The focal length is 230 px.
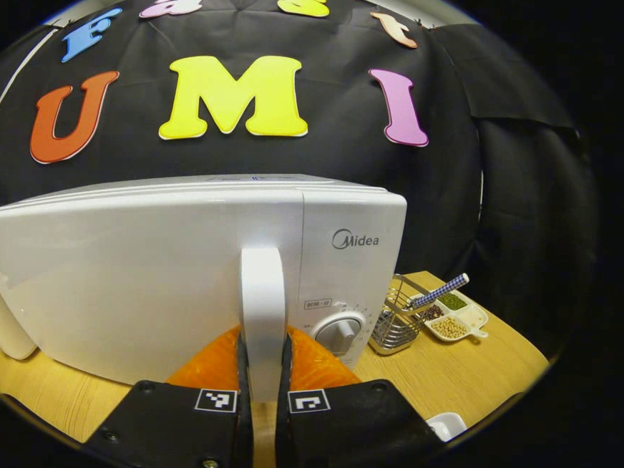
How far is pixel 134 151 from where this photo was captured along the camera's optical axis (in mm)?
362

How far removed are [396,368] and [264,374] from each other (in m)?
0.229

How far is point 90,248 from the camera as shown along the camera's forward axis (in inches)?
3.23

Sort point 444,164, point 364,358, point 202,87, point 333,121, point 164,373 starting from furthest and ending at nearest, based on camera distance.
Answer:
point 444,164 → point 333,121 → point 202,87 → point 364,358 → point 164,373

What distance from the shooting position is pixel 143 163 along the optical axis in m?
0.379

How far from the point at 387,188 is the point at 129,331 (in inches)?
24.19

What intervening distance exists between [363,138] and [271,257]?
545 millimetres

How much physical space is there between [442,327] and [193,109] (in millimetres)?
694

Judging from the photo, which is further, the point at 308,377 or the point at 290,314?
the point at 290,314

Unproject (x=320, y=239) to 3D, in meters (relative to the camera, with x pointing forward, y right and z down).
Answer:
(0.121, 0.004, 0.003)

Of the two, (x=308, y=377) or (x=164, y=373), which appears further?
(x=164, y=373)

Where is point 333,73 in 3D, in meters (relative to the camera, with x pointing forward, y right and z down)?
(0.493, 0.090, -0.507)

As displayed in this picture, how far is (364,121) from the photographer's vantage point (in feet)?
1.739

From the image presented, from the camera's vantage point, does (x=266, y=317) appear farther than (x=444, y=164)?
No

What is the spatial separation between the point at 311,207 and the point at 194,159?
0.438m

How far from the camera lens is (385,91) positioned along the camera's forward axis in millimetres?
520

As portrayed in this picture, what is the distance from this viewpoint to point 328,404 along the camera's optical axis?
5.6cm

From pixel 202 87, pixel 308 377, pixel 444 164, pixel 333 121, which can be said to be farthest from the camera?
pixel 444 164

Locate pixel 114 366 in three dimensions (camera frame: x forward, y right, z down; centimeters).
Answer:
(11.1, -16.6, 13.8)

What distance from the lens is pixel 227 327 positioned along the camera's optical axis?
12.0 centimetres

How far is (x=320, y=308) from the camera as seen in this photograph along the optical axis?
0.137 meters

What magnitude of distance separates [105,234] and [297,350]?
4.80 inches

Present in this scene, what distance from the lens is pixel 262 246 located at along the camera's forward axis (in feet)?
0.369
